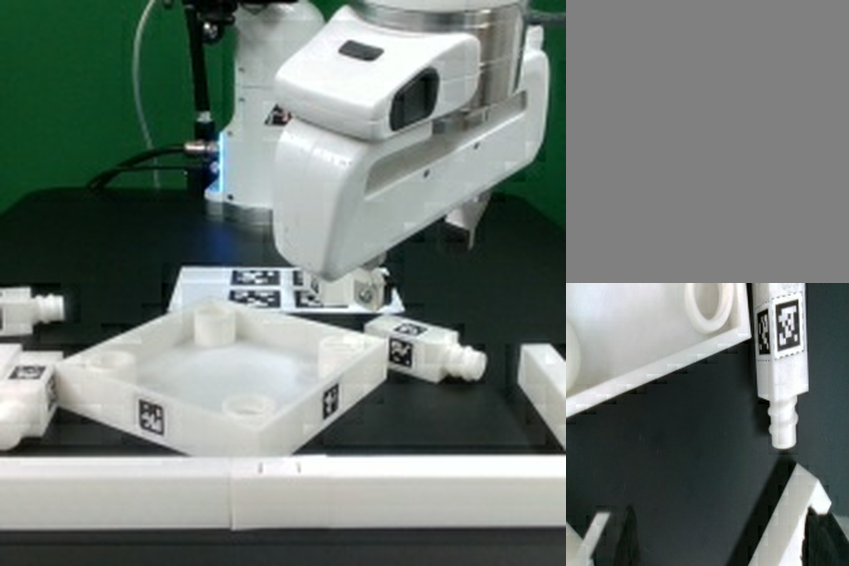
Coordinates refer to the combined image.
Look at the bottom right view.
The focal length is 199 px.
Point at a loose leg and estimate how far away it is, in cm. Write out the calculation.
Position in the image: (779, 359)
Endpoints: (756, 367), (807, 364)
Apparent span = sqrt((807 - 756)^2 + (367 - 364)^2) = 51 px
Real span: about 4.1 cm
Distance from the camera = focal length * real span / apparent span = 199 * 4.1 / 51 = 16.0 cm
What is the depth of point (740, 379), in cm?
18.2
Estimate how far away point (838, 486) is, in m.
0.215
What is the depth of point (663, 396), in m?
0.168
